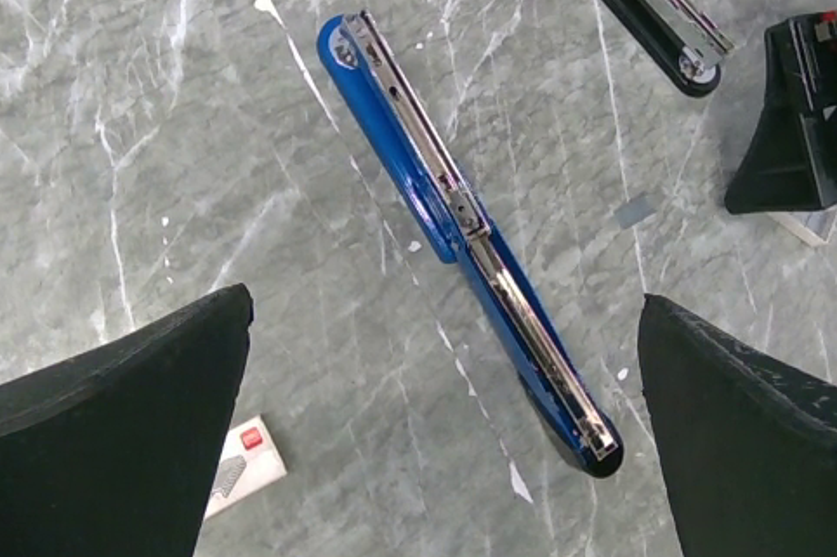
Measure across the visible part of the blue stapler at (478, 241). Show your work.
True span ≈ 3.5 cm
Edges: (445, 261), (498, 230)
Span in the image = √((498 − 445)² + (261 − 230)²) = 61 px
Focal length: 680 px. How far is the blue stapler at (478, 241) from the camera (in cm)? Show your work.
Depth = focal length × true span ÷ span in the image = 680 × 3.5 ÷ 61 = 39.0 cm
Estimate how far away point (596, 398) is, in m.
0.39
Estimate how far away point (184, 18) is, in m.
0.36
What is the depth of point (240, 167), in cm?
35.6
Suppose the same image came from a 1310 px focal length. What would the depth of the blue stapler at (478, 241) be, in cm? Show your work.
Depth = focal length × true span ÷ span in the image = 1310 × 3.5 ÷ 61 = 75.2 cm
